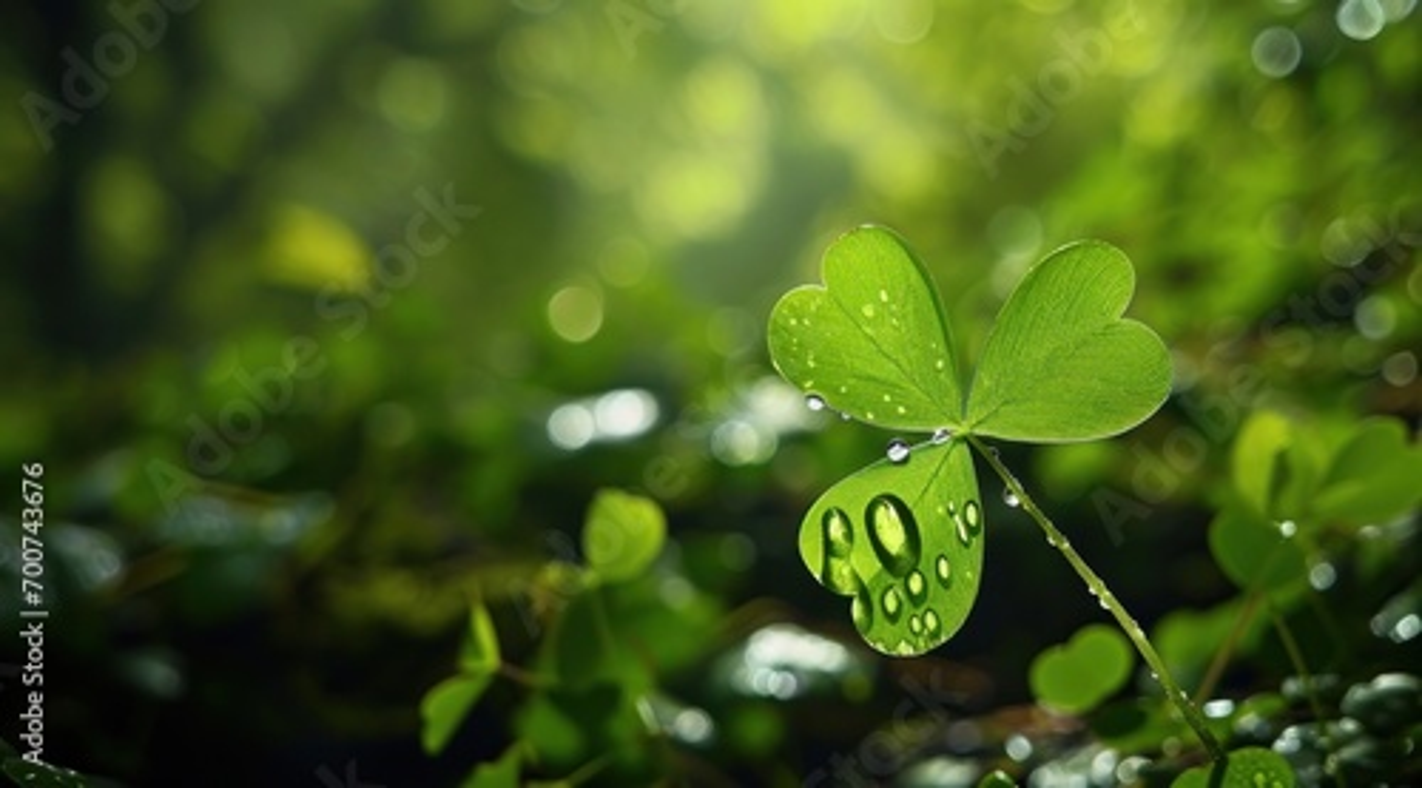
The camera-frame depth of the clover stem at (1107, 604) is 14.6 centimeters.
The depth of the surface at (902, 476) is 15.3 centimeters.
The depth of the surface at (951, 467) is 15.4 centimeters.
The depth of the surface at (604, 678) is 20.1 centimeters.
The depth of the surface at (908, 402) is 15.5 centimeters.
